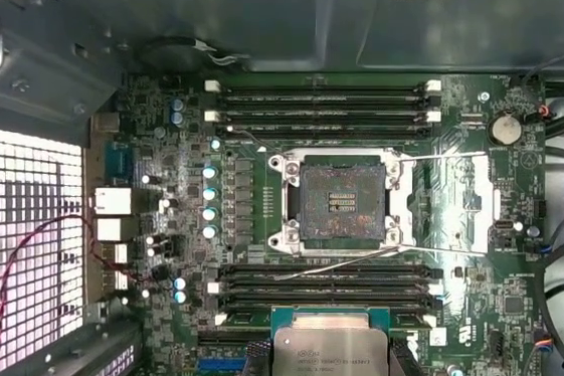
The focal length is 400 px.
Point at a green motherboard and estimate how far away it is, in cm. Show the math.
Location: (270, 166)
Edges: (143, 234), (541, 239)
Size in the image = sqrt((541 - 143)^2 + (239 - 234)^2) = 398 px
True size ≈ 28.0 cm
Distance from the camera = focal length * true size / size in the image = 400 * 28.0 / 398 = 28.1 cm
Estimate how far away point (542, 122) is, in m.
0.276
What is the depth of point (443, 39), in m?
0.225
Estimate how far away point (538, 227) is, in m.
0.279
